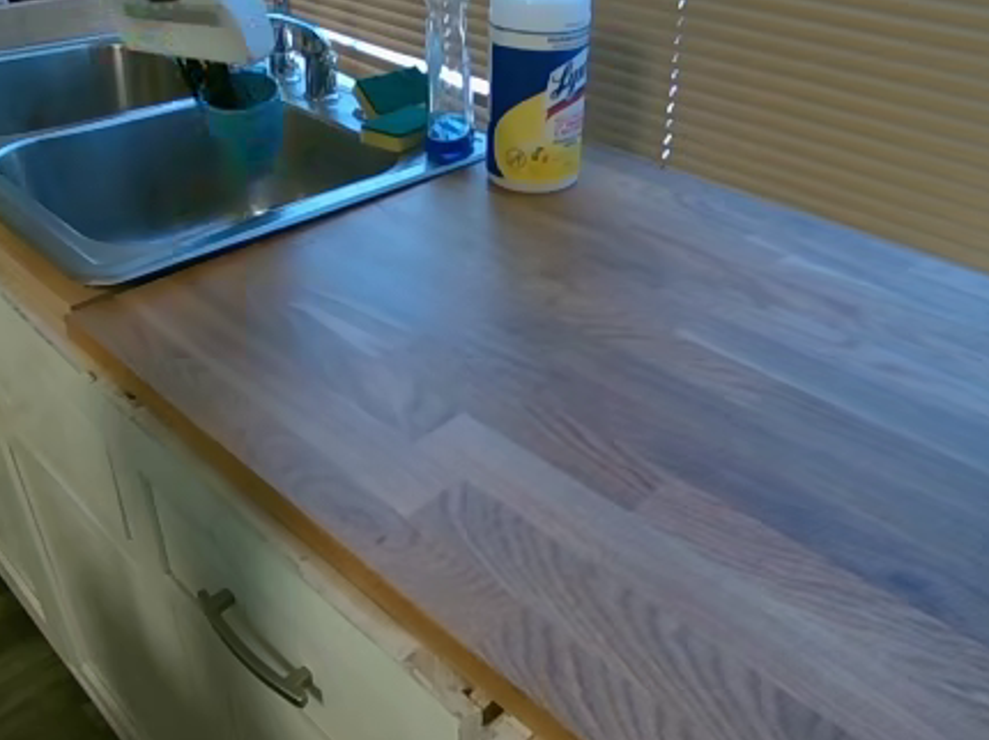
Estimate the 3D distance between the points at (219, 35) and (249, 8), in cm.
4.6
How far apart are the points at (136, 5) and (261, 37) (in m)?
0.160
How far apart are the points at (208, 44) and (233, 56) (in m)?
0.034
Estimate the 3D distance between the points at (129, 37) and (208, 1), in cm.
16.6
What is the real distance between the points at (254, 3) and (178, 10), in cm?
9.2
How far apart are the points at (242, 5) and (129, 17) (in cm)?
17.0
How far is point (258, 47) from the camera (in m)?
0.872
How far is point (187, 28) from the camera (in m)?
0.902
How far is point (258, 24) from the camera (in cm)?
86.7
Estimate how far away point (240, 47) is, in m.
0.873
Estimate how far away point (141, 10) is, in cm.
93.0
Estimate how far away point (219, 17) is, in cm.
86.8
